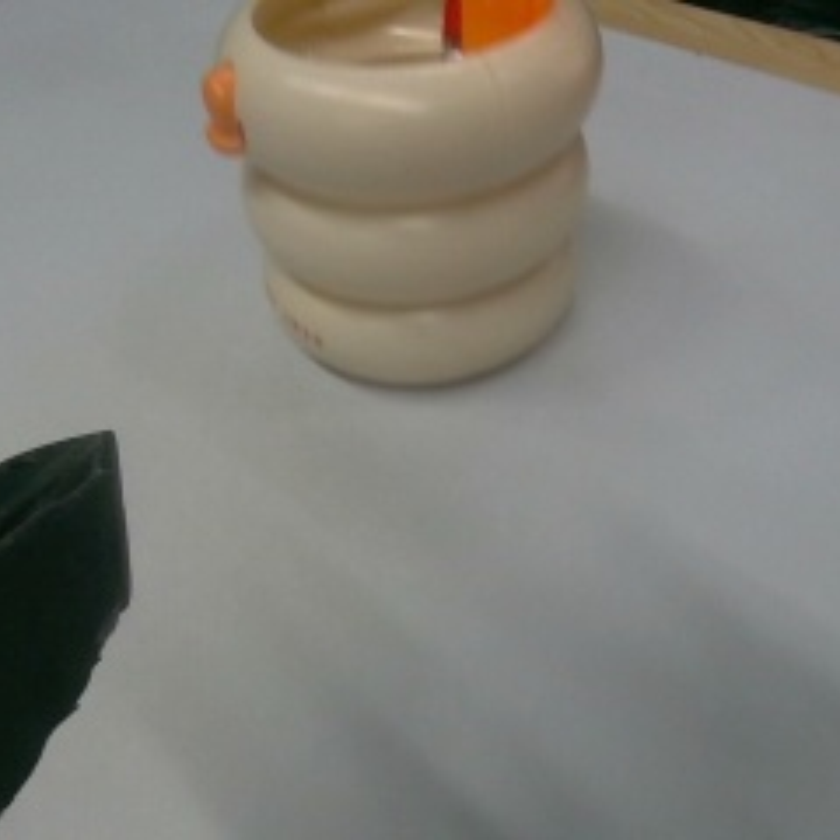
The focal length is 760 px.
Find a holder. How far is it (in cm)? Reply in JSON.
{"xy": [418, 194], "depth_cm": 18.1}
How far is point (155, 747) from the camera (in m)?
0.171
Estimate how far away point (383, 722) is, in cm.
17.1
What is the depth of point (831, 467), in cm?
20.8
